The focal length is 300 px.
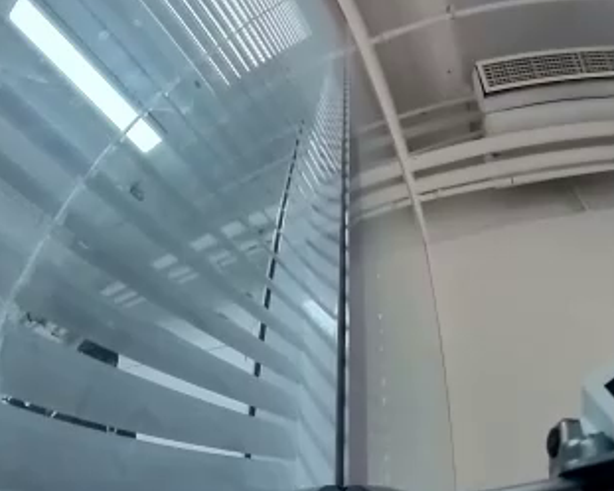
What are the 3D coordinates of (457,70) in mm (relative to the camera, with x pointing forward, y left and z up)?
(1931, -1008, 1303)

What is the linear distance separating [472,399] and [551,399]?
0.447 metres

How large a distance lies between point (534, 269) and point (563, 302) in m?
0.300

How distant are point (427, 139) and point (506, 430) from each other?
2054mm

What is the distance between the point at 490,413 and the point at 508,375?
242mm

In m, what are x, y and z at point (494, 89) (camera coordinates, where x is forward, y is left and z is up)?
(1.590, -1.078, 1.002)

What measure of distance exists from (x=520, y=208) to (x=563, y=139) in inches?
24.81

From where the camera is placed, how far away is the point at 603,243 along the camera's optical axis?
1.514 meters

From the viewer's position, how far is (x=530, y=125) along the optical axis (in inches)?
63.68

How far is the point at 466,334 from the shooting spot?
1.586 m

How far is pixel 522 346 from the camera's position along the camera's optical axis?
4.565ft

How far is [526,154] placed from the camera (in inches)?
65.91

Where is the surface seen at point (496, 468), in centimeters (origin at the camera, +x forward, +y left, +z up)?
(104.7, -97.2, -109.0)

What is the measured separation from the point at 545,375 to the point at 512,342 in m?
0.276

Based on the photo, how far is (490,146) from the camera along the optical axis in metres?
1.699

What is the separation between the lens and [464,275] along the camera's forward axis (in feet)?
6.068

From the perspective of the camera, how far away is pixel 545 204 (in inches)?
75.29

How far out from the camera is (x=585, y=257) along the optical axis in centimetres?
152.5
